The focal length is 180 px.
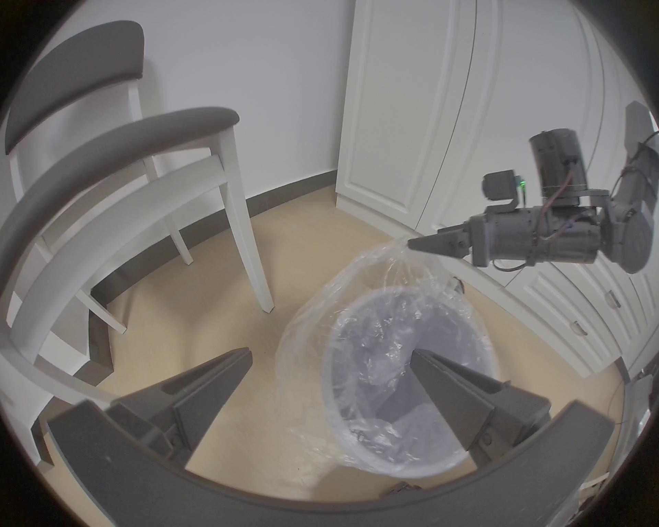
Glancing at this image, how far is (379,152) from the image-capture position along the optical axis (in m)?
0.56

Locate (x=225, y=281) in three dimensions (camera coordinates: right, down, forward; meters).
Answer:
(-0.325, 0.053, 0.508)

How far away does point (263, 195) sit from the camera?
0.75 m

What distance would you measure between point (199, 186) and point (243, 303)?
0.37 m

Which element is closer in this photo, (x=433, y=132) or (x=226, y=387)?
(x=226, y=387)

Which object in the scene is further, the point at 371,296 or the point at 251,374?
the point at 251,374

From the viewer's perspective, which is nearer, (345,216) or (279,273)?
(279,273)

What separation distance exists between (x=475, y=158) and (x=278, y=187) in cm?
77.9

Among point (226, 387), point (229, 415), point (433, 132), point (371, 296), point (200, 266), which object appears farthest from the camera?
point (200, 266)

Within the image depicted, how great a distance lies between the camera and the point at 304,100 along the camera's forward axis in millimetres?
597

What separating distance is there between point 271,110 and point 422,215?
69.5 centimetres

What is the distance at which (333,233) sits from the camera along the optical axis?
71.9 centimetres

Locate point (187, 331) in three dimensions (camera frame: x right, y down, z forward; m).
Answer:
(-0.382, 0.181, 0.381)

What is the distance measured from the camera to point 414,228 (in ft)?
2.06

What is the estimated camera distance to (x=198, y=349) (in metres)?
0.36

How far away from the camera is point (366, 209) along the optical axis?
0.75 m

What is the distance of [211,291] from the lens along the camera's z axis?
477 mm

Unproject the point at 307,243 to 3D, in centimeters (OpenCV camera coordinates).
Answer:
(-8.2, -7.7, 66.1)

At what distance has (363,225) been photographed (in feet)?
2.55

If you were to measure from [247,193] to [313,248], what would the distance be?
381 millimetres

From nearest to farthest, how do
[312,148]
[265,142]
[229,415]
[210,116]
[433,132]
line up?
1. [210,116]
2. [229,415]
3. [433,132]
4. [265,142]
5. [312,148]

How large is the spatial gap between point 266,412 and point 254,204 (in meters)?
0.76

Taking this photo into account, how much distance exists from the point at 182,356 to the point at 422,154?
88.7 centimetres
